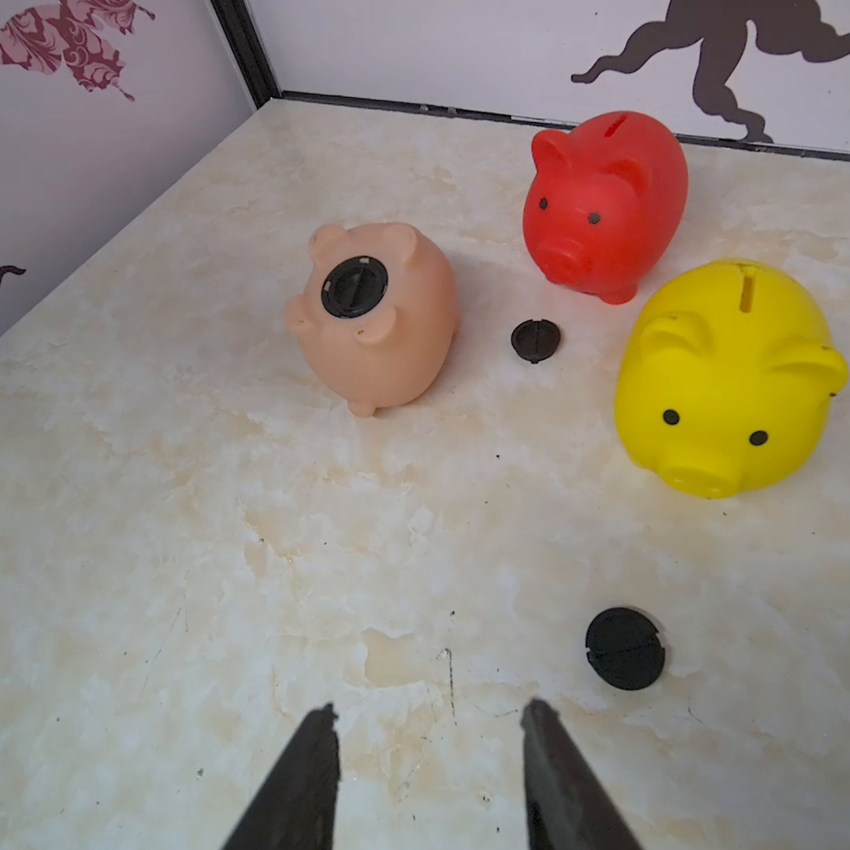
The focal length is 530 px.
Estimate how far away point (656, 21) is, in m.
0.474
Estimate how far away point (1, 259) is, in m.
0.590
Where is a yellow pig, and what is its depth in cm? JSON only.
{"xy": [736, 370], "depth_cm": 23.4}
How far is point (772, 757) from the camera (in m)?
0.237
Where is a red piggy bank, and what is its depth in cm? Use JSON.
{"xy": [605, 204], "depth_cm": 33.0}
